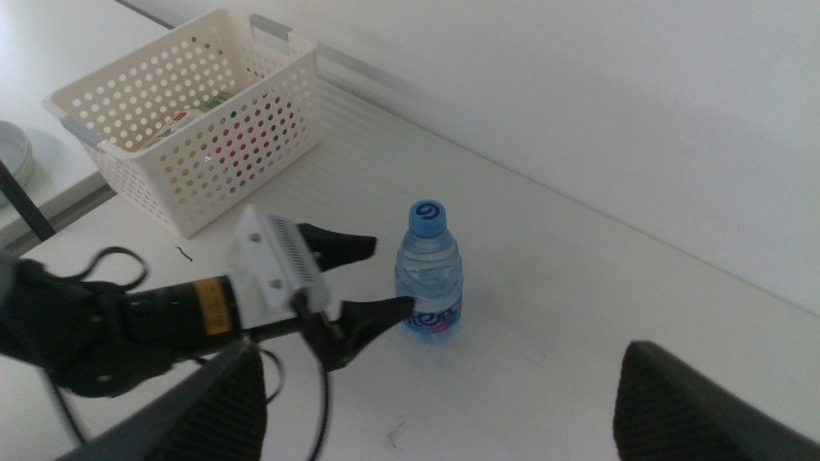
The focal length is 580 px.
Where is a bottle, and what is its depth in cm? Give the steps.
Pixel: (428, 260)
Edges: (395, 270), (461, 270)
Size in the image = 461 − 395 = 66 px
True size ≈ 6.1 cm
Depth = focal length × true size ÷ size in the image = 580 × 6.1 ÷ 66 = 53.6 cm
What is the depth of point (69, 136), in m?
0.814
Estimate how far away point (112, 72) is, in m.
0.684
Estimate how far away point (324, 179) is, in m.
0.755
